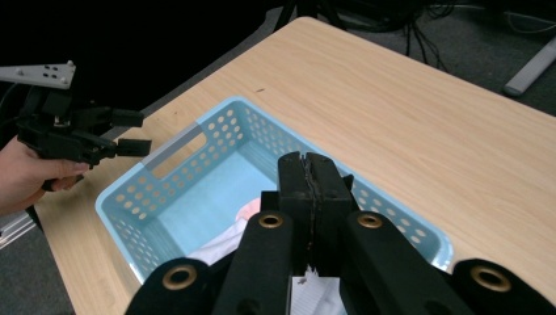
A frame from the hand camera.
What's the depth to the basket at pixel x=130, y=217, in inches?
About 13.5 in.
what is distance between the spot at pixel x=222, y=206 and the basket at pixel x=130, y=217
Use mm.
Just about 110 mm.
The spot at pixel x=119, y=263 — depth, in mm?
I'd estimate 350 mm.
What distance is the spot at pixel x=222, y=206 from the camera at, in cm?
Depth: 37.2 cm.
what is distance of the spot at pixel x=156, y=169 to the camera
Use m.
Roughly 0.430 m.
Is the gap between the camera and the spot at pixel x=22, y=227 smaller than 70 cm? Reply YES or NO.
NO.
